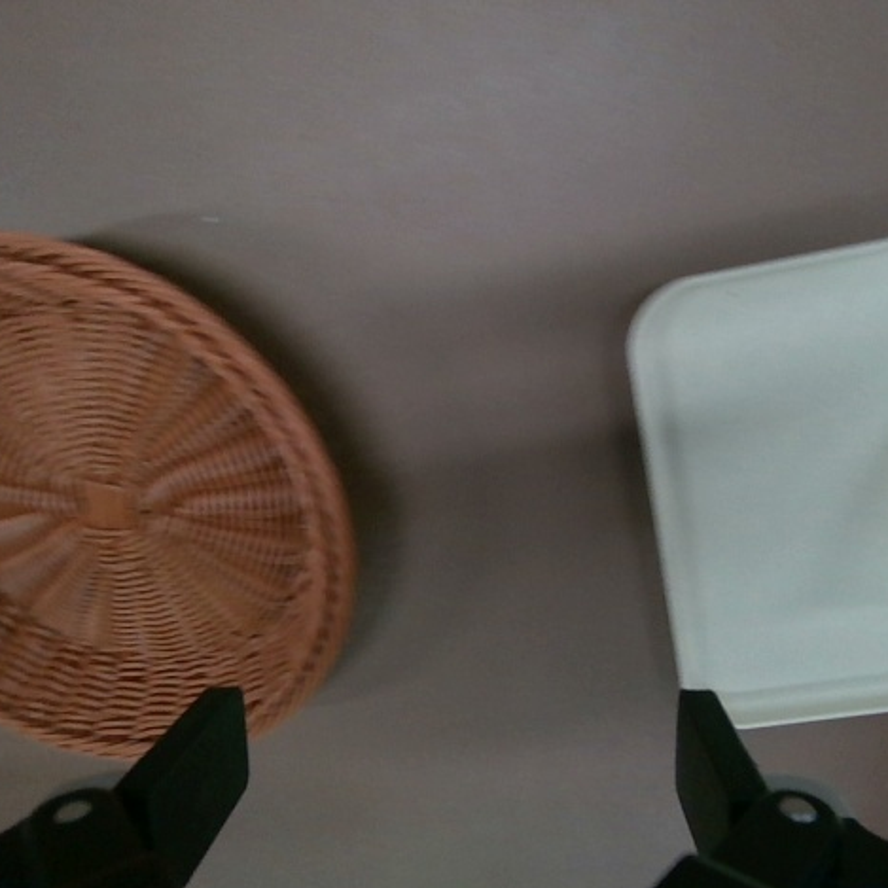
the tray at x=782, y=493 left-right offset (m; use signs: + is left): -0.15
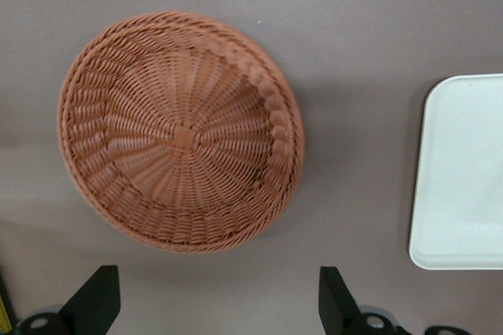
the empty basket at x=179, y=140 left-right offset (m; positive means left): 0.07
